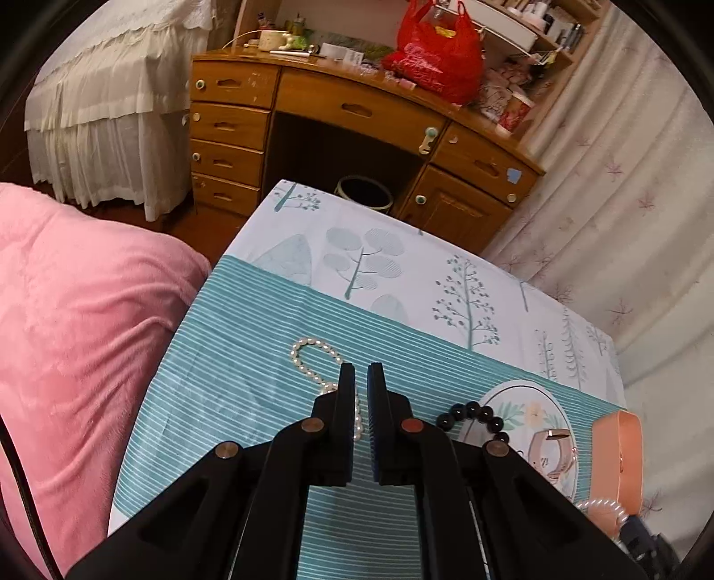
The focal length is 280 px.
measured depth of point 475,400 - 8.6 in
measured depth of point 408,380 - 8.3 in
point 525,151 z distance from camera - 27.0 in
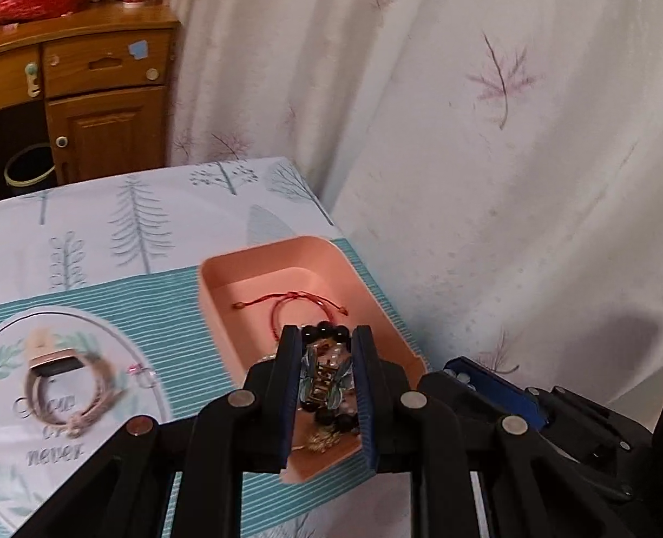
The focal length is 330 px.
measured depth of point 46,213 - 9.9 in
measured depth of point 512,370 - 9.9 in
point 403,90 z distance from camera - 9.8 in
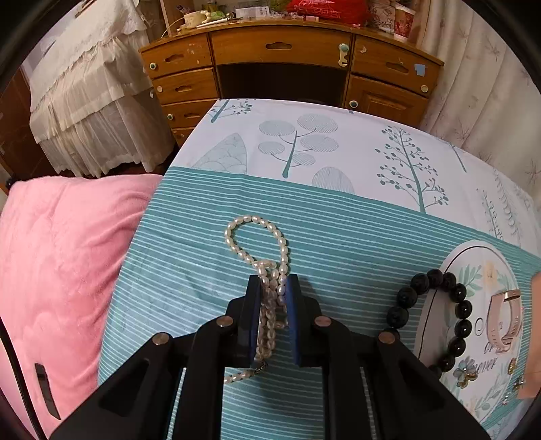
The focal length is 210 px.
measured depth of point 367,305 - 4.7 in
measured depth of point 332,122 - 8.0 in
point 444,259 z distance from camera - 5.0 in
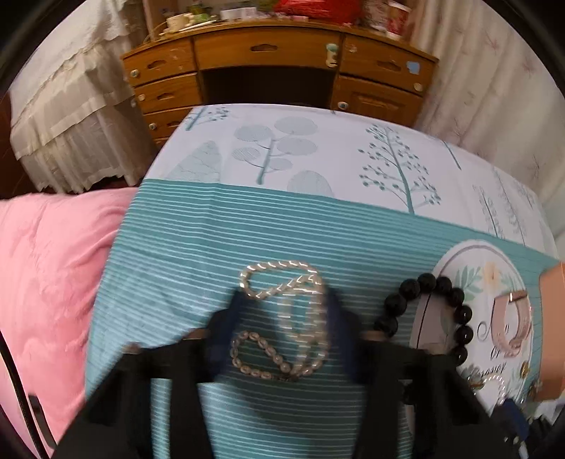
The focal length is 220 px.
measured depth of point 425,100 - 21.7 in
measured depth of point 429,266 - 5.3 in
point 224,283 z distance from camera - 5.1 in
